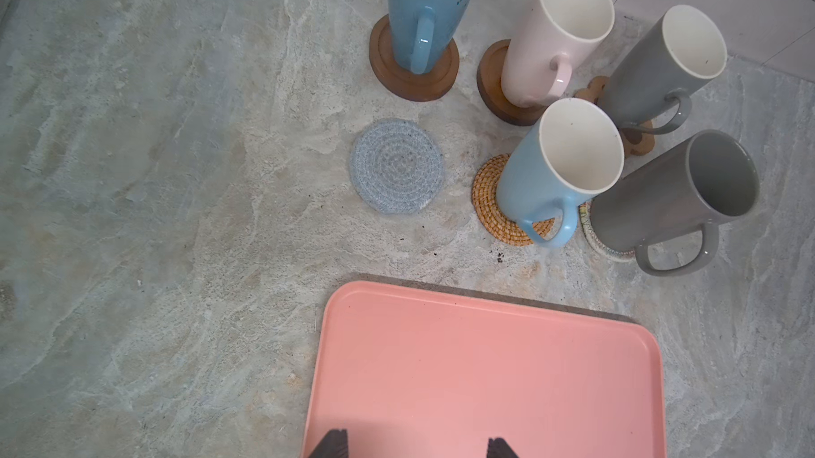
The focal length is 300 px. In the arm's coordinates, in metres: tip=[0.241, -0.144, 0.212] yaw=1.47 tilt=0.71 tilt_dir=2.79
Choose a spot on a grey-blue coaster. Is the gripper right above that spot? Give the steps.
Grey-blue coaster: at (396, 166)
Going straight down, the gripper lands at: (367, 377)
Error right in the picture ≈ 0.026 m
Error up in the picture ≈ 0.210 m
Picture right, in the arm's axes = (cos(yaw), sin(yaw)) = (cos(1.47), sin(1.47)) = (0.101, 0.995)
Picture up, in the arm's axes = (-sin(yaw), cos(yaw)) = (-0.995, 0.101)
Move = error right × picture right + error up × picture up = 0.026 × (0.101, 0.995) + 0.210 × (-0.995, 0.101) = (-0.206, 0.047) m
New position = tip + move = (0.241, -0.144) + (-0.206, 0.047) = (0.035, -0.097) m
Length of the move = √((-0.206)² + 0.047²) = 0.211 m
Lined up (within 0.02 m)? 0.211 ≥ 0.02, so no
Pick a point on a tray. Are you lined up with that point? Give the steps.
Tray: at (512, 359)
Going straight down, the gripper lands at: (367, 377)
Error right in the picture ≈ 0.154 m
Error up in the picture ≈ 0.014 m
Picture right, in the arm's axes = (cos(yaw), sin(yaw)) = (cos(1.47), sin(1.47)) = (0.101, 0.995)
Picture up, in the arm's axes = (-sin(yaw), cos(yaw)) = (-0.995, 0.101)
Move = error right × picture right + error up × picture up = 0.154 × (0.101, 0.995) + 0.014 × (-0.995, 0.101) = (0.002, 0.155) m
New position = tip + move = (0.241, -0.144) + (0.002, 0.155) = (0.243, 0.011) m
Length of the move = √(0.002² + 0.155²) = 0.155 m
Lined up (within 0.02 m)? 0.155 ≥ 0.02, so no
